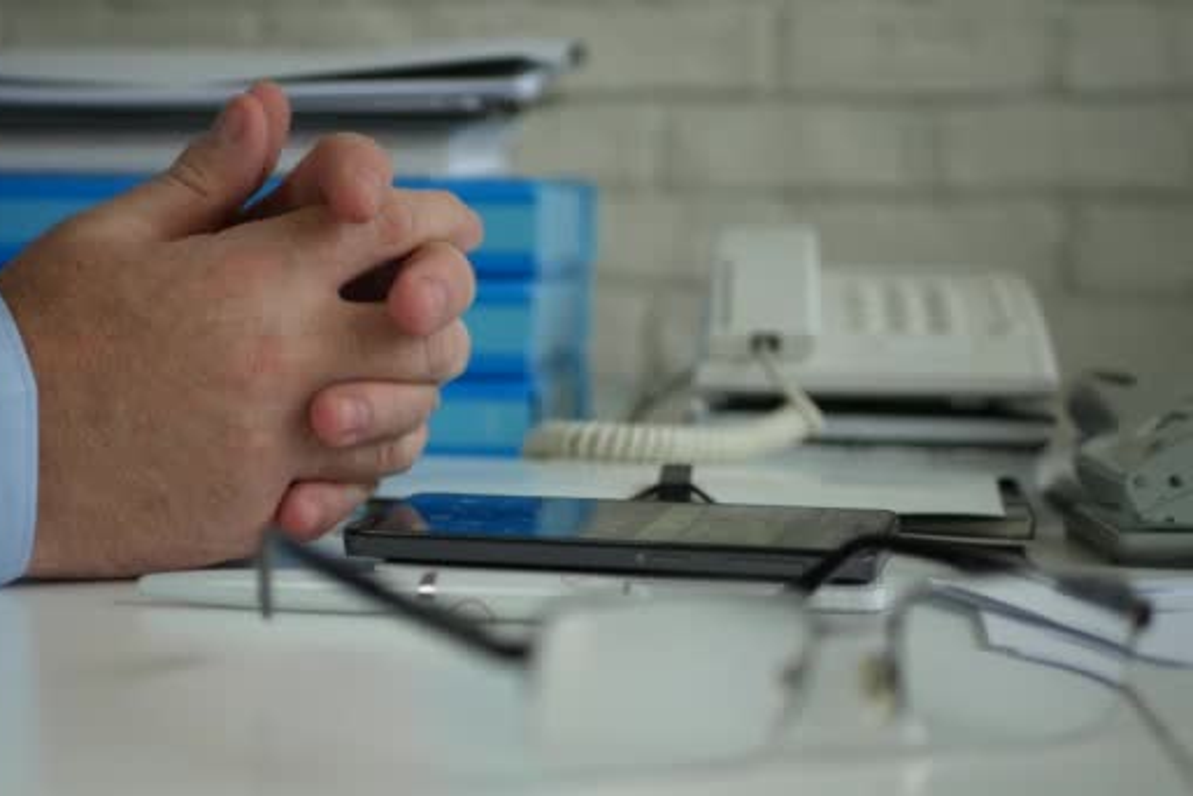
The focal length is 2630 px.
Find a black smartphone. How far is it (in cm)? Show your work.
Pixel: (615, 536)
Edges: (345, 531), (894, 531)
Size in pixels = 894 - 345 = 549 px
Physical size: about 15.4 cm
Distance = focal length * physical size / size in pixels = 2630 * 15.4 / 549 = 73.8 cm
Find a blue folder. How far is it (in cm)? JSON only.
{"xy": [45, 201], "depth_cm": 100.2}
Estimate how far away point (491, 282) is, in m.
0.975
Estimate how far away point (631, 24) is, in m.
1.264
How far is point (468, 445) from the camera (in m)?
0.976
